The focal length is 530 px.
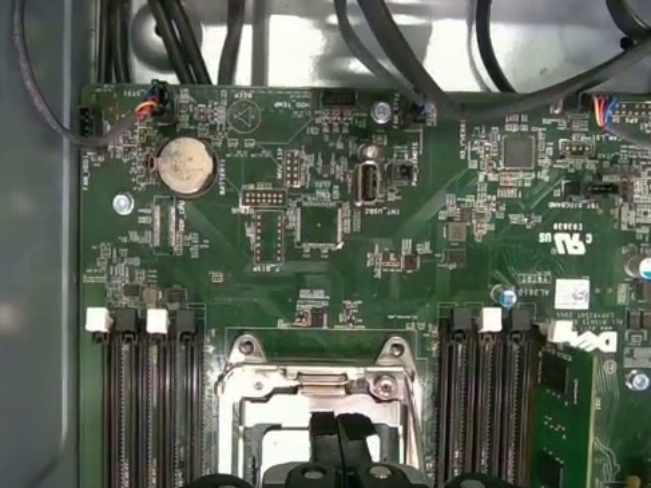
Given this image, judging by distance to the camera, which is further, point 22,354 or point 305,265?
point 305,265

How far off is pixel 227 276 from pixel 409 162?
3.11 inches

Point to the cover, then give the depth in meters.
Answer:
(284, 379), 0.193 meters

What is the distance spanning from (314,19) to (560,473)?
0.187 m

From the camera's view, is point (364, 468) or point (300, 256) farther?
point (300, 256)

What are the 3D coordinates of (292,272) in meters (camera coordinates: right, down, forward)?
(-0.012, 0.010, 0.197)

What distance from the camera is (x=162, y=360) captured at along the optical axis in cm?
19.2

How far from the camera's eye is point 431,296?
0.200m

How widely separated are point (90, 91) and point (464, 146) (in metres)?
0.139

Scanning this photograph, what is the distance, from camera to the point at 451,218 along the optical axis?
0.199 m

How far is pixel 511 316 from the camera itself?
0.605ft

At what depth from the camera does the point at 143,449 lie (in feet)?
0.639

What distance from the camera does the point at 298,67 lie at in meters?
0.207

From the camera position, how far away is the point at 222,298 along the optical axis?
196 mm

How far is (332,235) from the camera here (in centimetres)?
19.7

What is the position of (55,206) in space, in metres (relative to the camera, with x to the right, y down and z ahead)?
(-0.093, -0.013, 0.178)

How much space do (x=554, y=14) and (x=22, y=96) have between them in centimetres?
19.6
